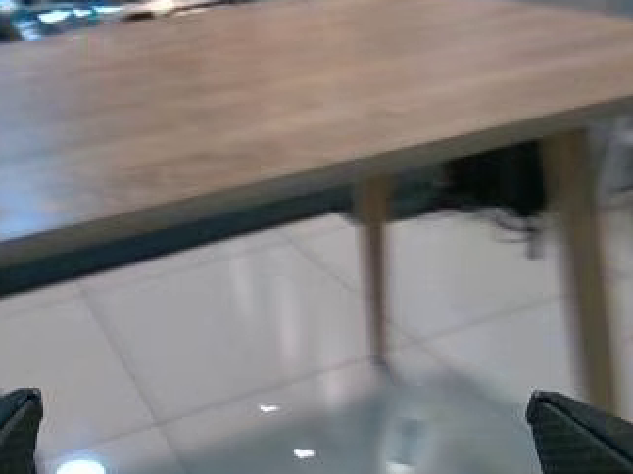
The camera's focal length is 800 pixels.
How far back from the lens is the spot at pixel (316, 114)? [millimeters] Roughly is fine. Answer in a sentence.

It's roughly 647 mm from the lens.

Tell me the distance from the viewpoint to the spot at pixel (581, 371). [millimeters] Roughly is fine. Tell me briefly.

884 mm.

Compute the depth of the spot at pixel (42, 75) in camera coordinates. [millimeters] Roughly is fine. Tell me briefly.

Close to 843 mm.

